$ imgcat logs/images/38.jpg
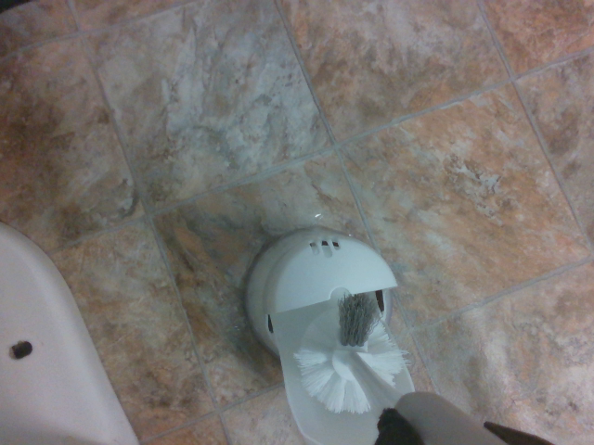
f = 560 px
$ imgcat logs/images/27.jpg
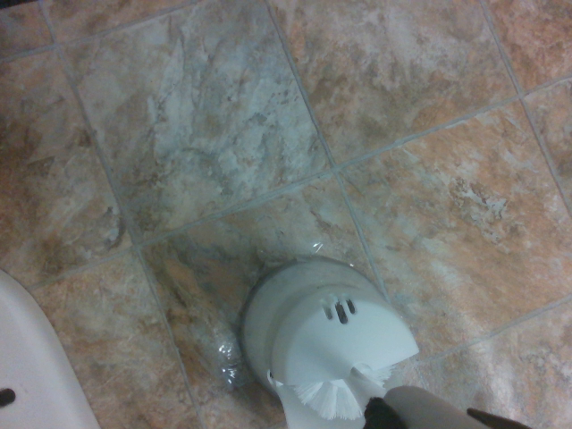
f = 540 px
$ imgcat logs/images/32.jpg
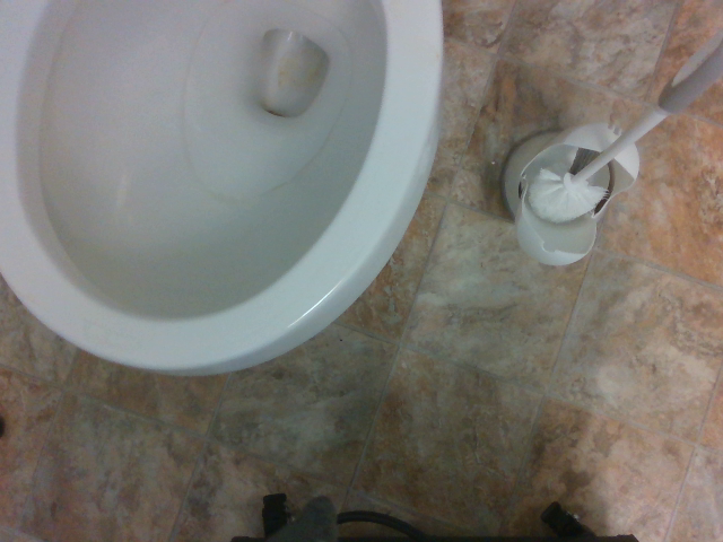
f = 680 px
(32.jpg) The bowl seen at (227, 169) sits 71.8 centimeters from the camera.
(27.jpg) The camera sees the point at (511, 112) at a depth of 53.9 centimeters.
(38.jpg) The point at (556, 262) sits 56.7 centimeters from the camera.
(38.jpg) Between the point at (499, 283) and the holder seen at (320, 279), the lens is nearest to the holder seen at (320, 279).
